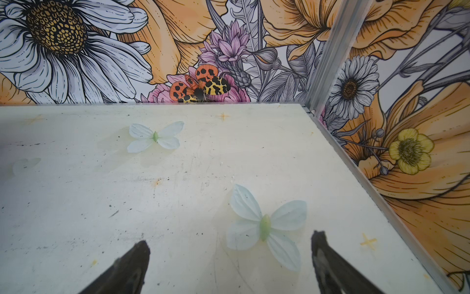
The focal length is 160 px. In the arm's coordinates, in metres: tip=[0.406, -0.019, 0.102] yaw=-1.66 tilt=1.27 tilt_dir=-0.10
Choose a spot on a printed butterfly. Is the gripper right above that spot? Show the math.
Printed butterfly: pixel (265, 225)
Where the gripper would land: (225, 285)
Offset right in the picture ≈ 0.049 m
Offset up in the picture ≈ 0.057 m
Picture right, in the arm's axes = (cos(yaw), sin(yaw)) = (cos(-1.66), sin(-1.66)) = (-0.089, -0.996)
Picture up, in the arm's axes = (-sin(yaw), cos(yaw)) = (0.996, -0.089)
Move = offset right · picture right + offset up · picture up = 0.049 · (-0.089, -0.996) + 0.057 · (0.996, -0.089) = (0.052, -0.054) m
Target = tip + move = (0.406, -0.019) + (0.052, -0.054) = (0.458, -0.073) m
Length of the move = √(0.052² + (-0.054)²) = 0.075 m
Lined up (within 0.02 m)? 0.075 ≥ 0.02, so no
